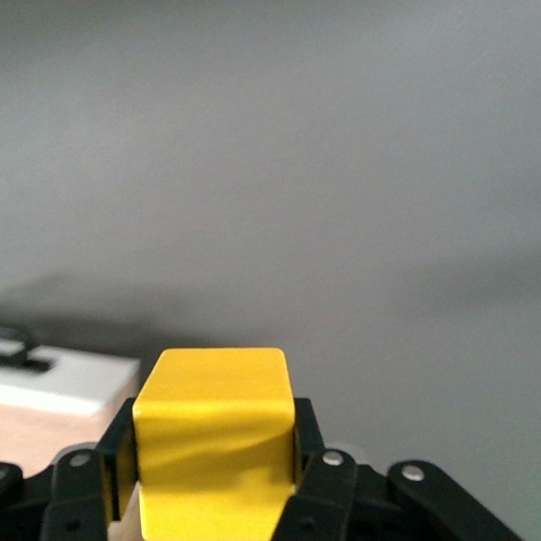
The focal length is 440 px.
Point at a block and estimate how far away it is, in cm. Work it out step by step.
Position in the image: (213, 408)
Edge pixels: (138, 444), (292, 444)
Span in pixels = 292 - 138 = 154 px
True span ≈ 4.7 cm
Distance from the camera = focal length · true span / span in pixels = 440 · 4.7 / 154 = 13.4 cm
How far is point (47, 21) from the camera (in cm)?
41.9
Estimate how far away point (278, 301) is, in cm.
47.7
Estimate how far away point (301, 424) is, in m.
0.136
